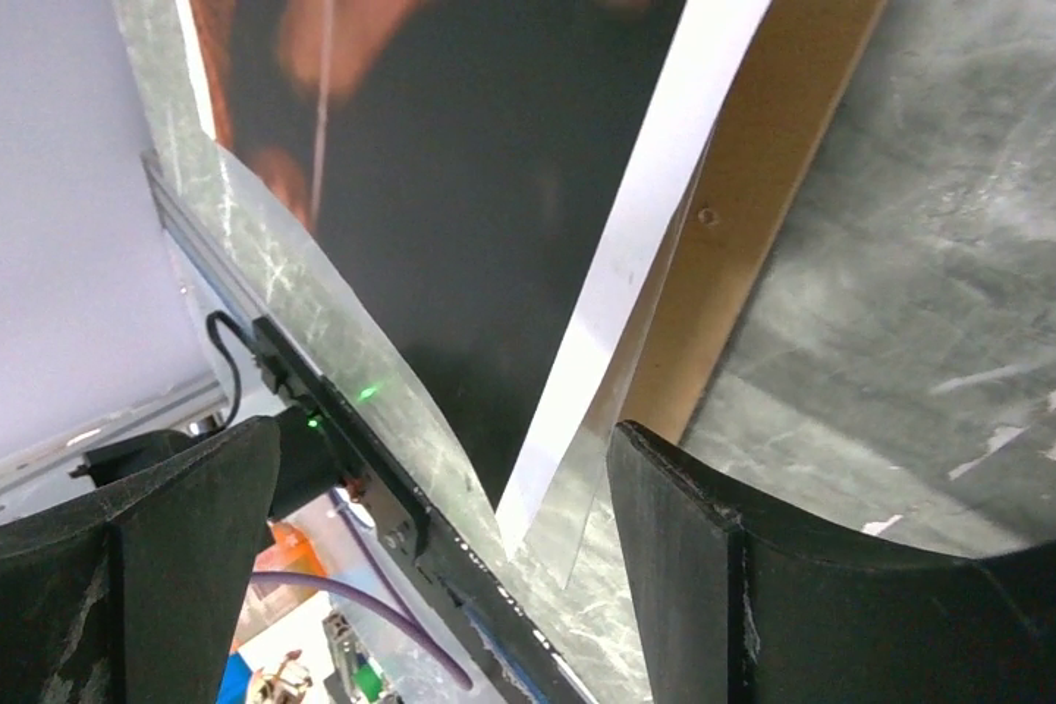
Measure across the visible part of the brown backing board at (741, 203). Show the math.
True size ≈ 1.9 cm
Edges: (699, 183), (781, 222)
Apparent size = √((781 − 699)² + (222 − 183)²) = 91 px
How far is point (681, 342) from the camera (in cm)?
16.3
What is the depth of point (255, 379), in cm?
54.6
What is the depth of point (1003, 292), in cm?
10.5
